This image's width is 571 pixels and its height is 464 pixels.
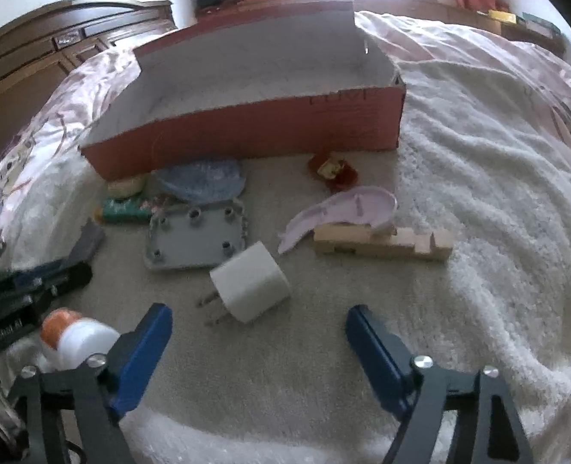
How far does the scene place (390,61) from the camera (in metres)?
0.16

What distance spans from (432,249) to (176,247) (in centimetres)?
14.7

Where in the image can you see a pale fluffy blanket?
[482,209]

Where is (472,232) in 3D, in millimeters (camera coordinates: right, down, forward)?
(115, 0, 131)

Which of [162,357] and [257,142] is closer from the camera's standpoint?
[162,357]

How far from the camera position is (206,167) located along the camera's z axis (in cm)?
17.8

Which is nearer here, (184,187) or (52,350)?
(52,350)

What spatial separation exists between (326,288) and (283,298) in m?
0.02

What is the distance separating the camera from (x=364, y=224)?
137 millimetres

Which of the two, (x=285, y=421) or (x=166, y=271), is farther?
(x=166, y=271)

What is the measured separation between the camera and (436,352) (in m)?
0.10

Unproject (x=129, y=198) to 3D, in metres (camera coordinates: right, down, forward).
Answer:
(-0.122, -0.027, 0.179)

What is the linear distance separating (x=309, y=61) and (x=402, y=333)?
0.970 feet

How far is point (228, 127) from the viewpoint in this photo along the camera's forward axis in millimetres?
167

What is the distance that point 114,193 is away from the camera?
0.18 meters

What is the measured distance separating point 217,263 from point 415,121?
199 mm

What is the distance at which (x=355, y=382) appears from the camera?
10.0 centimetres

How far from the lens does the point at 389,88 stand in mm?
138
